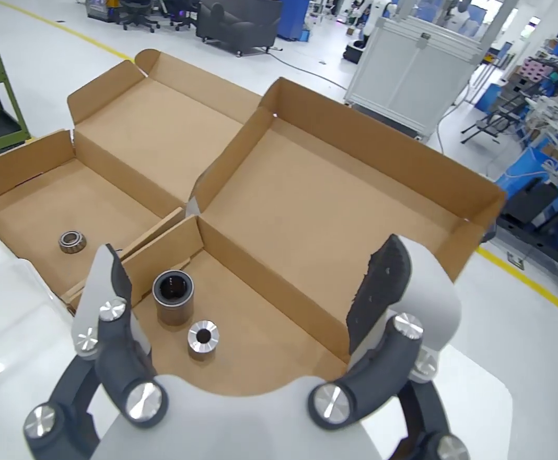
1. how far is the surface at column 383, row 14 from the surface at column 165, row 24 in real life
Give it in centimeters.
Approx. 284.7cm
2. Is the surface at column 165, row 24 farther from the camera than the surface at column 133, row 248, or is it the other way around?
The surface at column 165, row 24
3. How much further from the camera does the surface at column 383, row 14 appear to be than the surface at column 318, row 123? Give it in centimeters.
Approx. 269.1cm
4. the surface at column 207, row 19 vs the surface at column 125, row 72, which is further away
The surface at column 207, row 19
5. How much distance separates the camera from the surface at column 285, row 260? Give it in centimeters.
Approx. 35.2cm
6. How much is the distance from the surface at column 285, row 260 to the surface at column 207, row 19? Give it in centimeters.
Approx. 358.0cm
